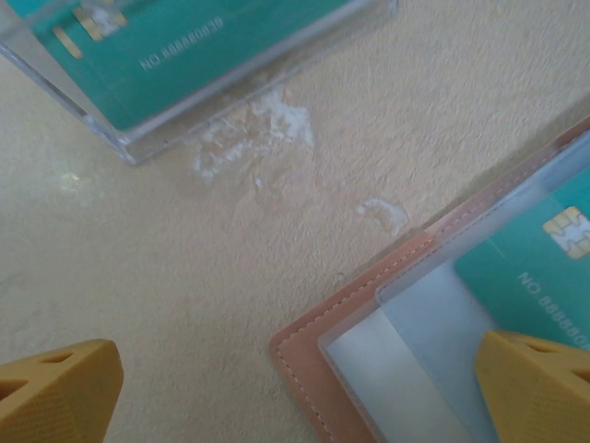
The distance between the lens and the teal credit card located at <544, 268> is 4 inches.
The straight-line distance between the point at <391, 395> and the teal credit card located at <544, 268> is 2 inches.
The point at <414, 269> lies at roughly 4 inches from the camera.
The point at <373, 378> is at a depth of 4 inches.
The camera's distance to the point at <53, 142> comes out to 5 inches.
